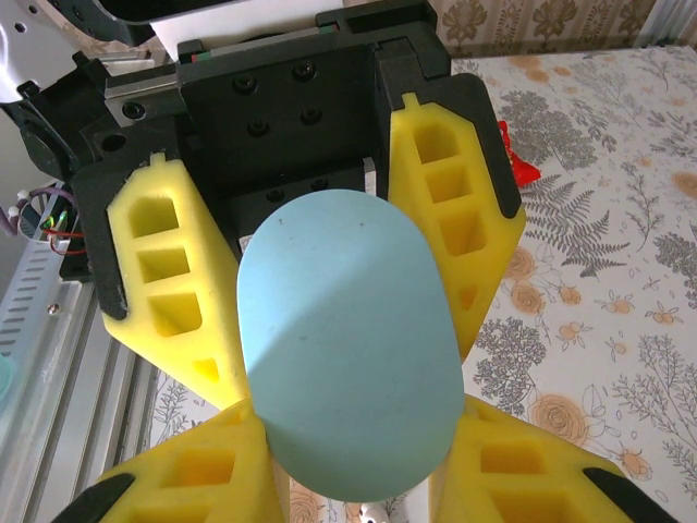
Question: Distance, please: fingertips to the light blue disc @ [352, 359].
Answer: 24 mm.

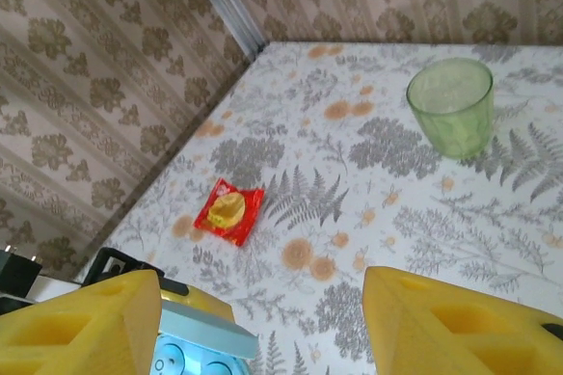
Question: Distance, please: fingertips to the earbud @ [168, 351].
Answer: 97 mm.

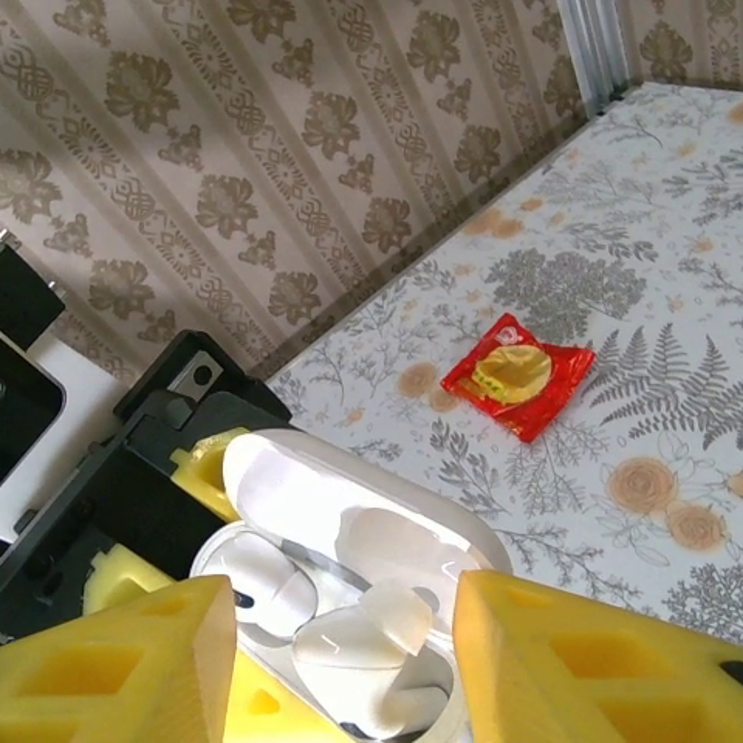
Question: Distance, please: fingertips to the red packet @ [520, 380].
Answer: 405 mm.

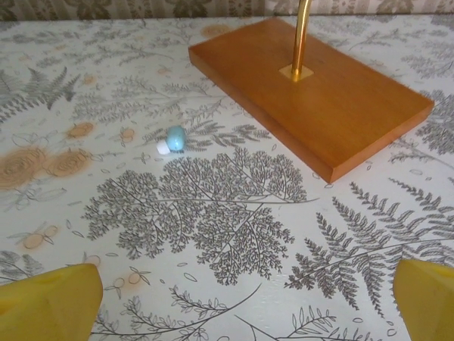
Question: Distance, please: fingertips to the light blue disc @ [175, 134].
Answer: 162 mm.

